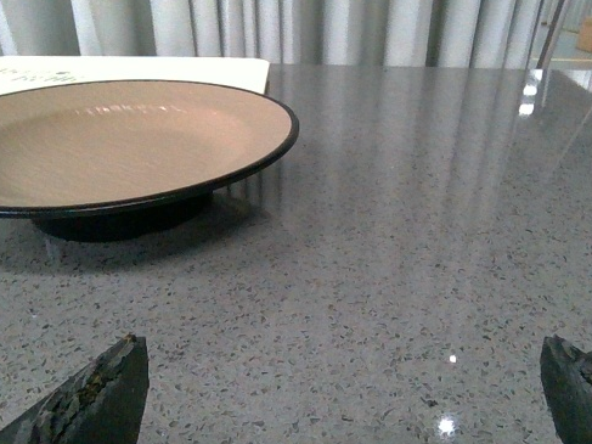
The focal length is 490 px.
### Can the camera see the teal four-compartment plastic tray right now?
No.

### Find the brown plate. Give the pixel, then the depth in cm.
<88, 146>, 33.5 cm

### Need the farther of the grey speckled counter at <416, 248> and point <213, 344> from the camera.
The grey speckled counter at <416, 248>.

